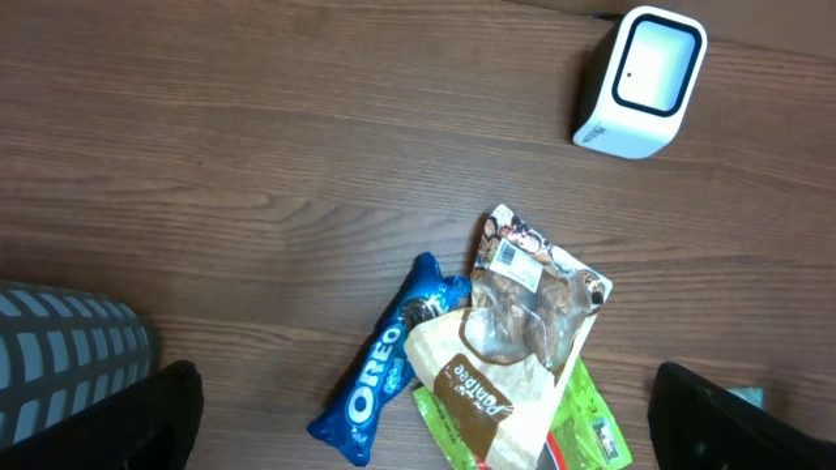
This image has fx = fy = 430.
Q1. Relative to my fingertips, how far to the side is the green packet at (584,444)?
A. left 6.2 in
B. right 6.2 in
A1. B

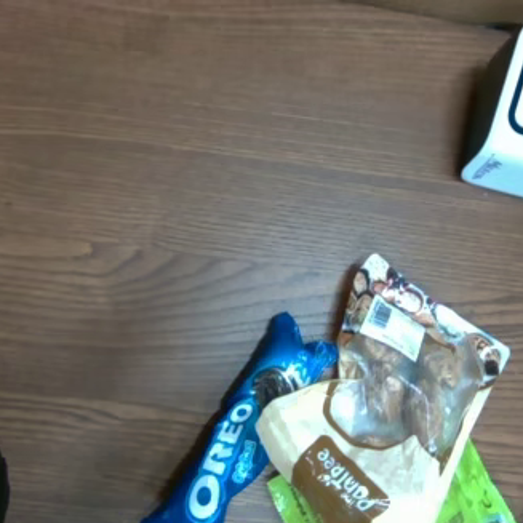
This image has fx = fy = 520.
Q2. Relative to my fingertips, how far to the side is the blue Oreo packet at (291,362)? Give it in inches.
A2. right 0.5 in

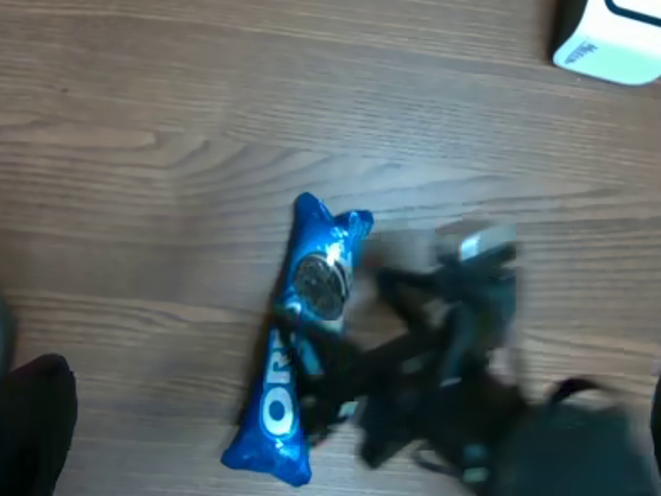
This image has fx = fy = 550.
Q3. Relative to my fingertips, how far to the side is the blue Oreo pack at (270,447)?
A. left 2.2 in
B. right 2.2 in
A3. A

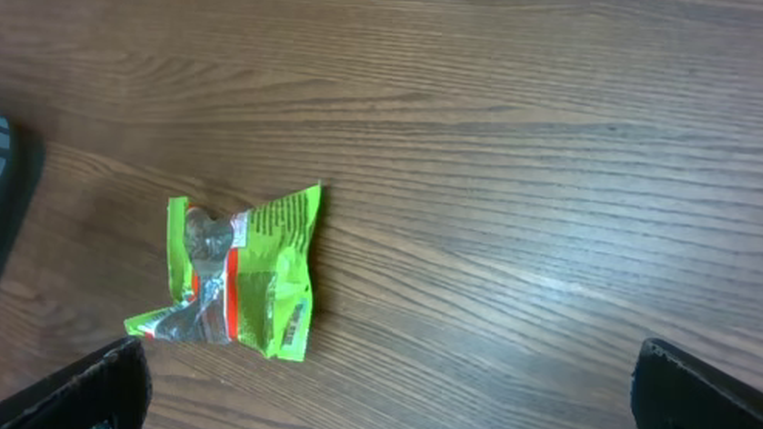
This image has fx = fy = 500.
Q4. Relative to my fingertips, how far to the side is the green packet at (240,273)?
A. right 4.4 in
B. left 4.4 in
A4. B

